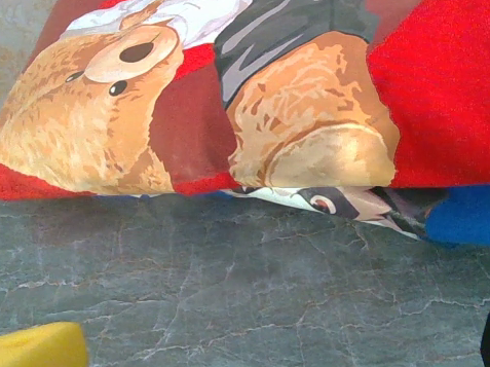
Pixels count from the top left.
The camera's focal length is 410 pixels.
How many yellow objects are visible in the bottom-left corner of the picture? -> One
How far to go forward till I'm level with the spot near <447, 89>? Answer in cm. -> 4.8 centimeters.
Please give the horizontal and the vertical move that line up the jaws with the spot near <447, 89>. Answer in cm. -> 4.7 centimeters right; 4.5 centimeters up.
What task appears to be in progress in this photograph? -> Printed fabric items appear to be being handled or stacked on a grey surface.
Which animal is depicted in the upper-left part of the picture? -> Bear
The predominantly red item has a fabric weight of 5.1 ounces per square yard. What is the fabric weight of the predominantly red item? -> The fabric weight of the predominantly red item is 5.1 ounces per square yard.
